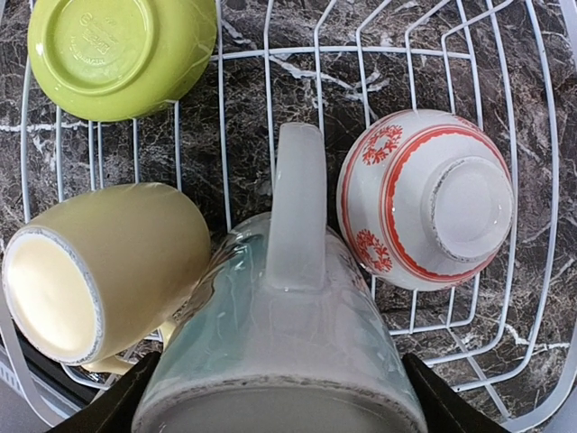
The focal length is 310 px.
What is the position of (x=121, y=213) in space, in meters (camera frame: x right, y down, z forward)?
(-0.067, -0.002, 0.118)

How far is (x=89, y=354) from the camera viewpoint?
0.09m

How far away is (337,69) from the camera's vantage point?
0.20m

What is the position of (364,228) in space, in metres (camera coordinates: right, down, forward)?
(0.044, 0.006, 0.155)

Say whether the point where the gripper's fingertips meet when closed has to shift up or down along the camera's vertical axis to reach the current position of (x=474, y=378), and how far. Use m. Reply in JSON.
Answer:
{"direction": "down", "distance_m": 0.095}

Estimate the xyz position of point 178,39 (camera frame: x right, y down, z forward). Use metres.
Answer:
(-0.047, -0.082, 0.121)

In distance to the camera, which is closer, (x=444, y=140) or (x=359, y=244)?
(x=444, y=140)

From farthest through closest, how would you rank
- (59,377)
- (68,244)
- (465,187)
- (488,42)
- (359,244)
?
(59,377)
(488,42)
(359,244)
(465,187)
(68,244)

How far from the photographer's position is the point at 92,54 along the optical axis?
110 mm

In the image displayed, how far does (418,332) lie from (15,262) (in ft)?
0.84

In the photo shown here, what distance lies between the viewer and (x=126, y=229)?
11.4 cm

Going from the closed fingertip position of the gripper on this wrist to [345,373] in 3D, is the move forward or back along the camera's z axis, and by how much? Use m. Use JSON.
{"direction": "back", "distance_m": 0.037}

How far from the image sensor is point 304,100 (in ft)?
0.66

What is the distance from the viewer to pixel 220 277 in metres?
0.10

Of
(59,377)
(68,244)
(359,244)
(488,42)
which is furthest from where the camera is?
(59,377)

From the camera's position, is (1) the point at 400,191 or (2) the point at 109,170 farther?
(2) the point at 109,170

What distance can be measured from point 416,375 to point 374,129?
12.9 centimetres

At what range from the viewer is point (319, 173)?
0.360 feet

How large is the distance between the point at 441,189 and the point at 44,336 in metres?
0.18

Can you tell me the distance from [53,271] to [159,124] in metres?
0.15

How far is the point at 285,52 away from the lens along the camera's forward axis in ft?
0.64

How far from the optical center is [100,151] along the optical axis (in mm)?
214

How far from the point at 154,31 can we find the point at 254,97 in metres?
0.10

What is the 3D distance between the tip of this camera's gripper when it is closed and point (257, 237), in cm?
6.0

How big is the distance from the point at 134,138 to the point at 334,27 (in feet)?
0.55

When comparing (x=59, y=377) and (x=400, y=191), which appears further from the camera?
(x=59, y=377)

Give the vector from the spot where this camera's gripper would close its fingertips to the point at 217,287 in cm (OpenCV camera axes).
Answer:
(-2.0, -3.0, 0.1)
